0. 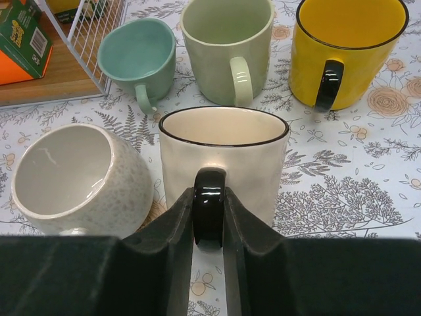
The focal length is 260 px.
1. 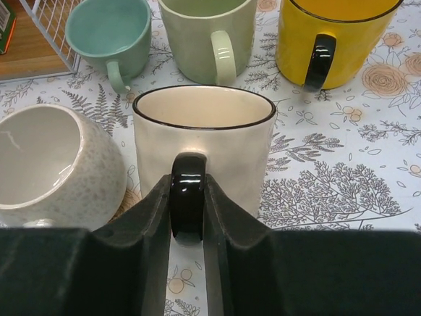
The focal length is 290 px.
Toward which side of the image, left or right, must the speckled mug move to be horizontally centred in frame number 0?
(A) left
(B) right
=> B
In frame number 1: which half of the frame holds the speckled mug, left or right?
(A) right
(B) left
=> B
